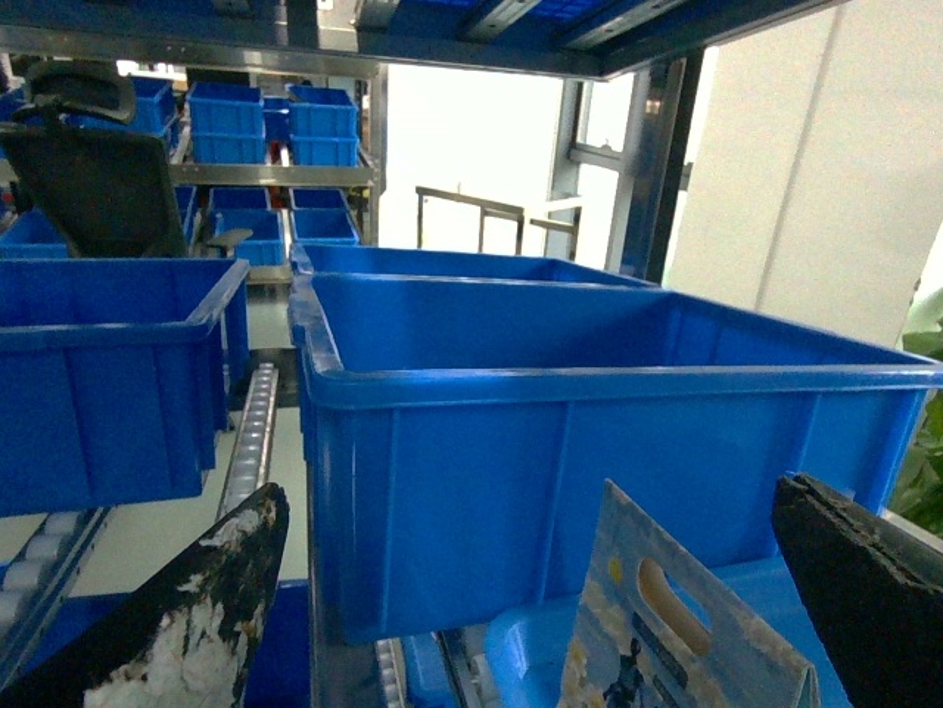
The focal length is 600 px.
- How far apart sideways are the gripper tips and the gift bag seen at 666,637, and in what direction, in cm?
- From here, 6.3 cm to the right.
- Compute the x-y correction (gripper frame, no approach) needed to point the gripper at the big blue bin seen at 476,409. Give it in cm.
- Move the gripper 1.3 cm to the left and 11.1 cm down.
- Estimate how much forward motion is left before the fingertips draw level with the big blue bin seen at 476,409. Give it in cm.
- The big blue bin seen at 476,409: 18.8 cm.
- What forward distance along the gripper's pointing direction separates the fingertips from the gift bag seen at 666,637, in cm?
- Something like 7.2 cm.
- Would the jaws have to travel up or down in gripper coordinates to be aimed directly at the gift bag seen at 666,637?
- In the gripper's frame, the vertical direction toward the gift bag seen at 666,637 is down.
